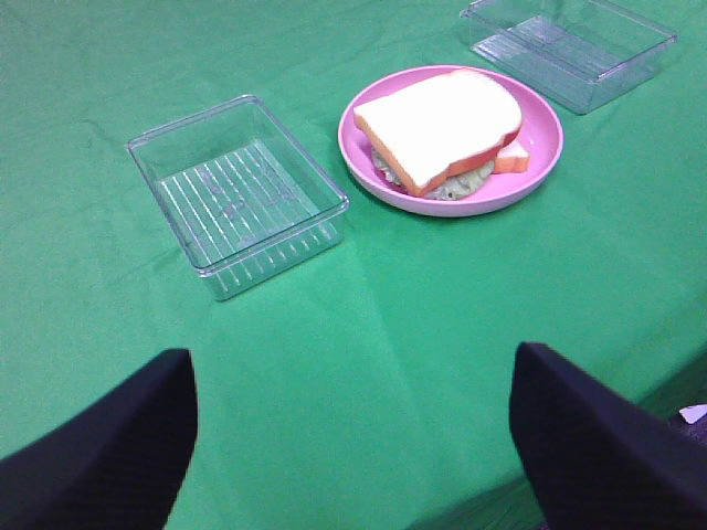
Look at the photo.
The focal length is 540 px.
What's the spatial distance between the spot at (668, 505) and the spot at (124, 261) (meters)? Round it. Around 0.47 meters, point to point.
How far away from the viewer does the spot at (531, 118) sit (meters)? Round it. About 0.54 meters from the camera.
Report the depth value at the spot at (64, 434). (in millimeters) Looks like 83 millimeters.
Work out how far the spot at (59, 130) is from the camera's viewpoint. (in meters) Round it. The spot at (59, 130) sits about 0.61 meters away.
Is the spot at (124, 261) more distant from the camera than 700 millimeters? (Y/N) N
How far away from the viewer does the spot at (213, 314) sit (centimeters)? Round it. Approximately 43 centimeters.
